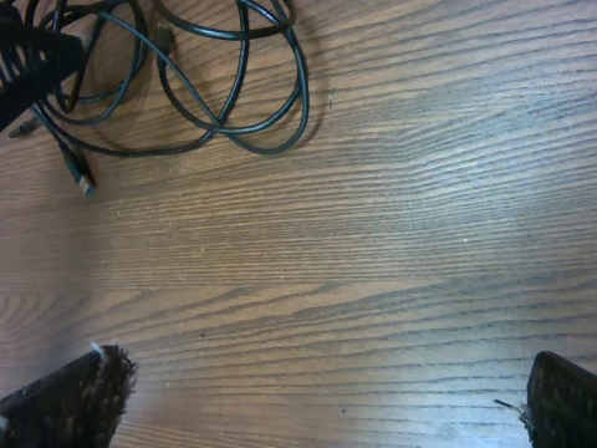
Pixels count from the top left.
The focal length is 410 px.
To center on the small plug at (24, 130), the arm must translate left.
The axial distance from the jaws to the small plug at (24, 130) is 0.325 meters.
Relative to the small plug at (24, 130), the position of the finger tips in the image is lower.
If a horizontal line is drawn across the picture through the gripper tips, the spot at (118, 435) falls below it.
